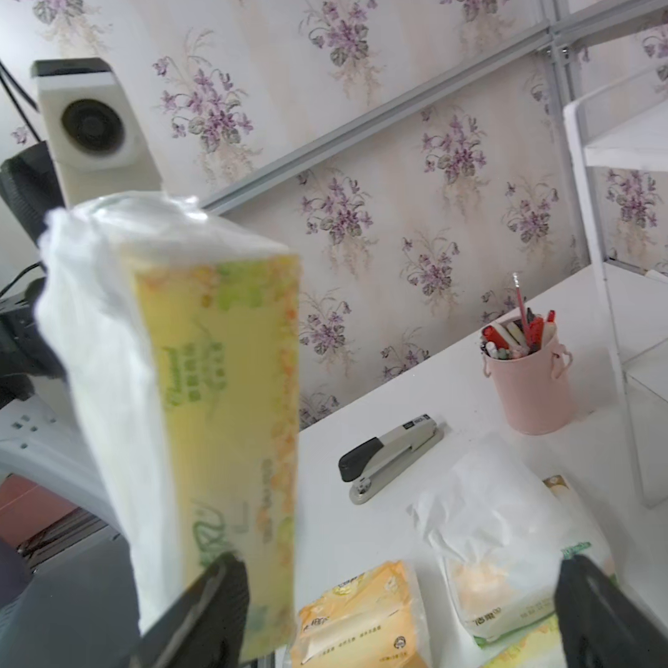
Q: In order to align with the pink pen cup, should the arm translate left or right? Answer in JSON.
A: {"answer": "right"}
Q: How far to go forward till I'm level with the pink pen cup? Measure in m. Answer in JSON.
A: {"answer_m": 0.371}
